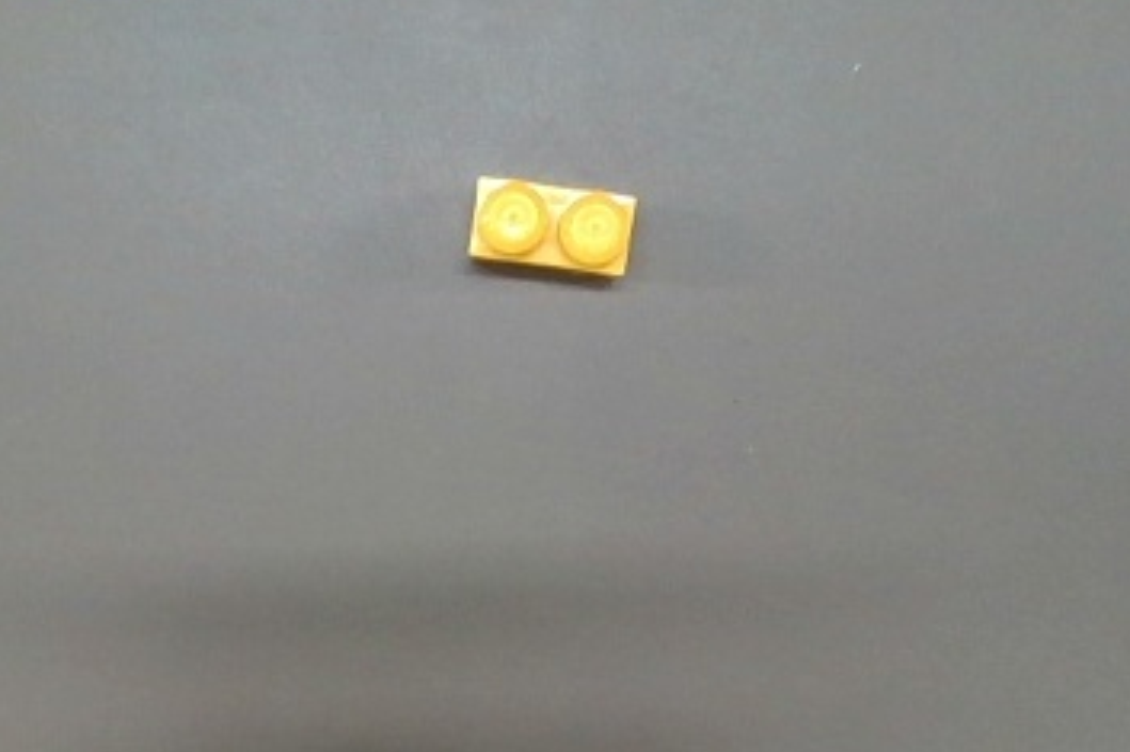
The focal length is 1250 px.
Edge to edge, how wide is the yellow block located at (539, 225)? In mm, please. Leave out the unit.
31
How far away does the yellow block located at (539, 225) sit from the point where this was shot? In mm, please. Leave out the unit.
474
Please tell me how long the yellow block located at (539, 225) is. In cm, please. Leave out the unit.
5.9
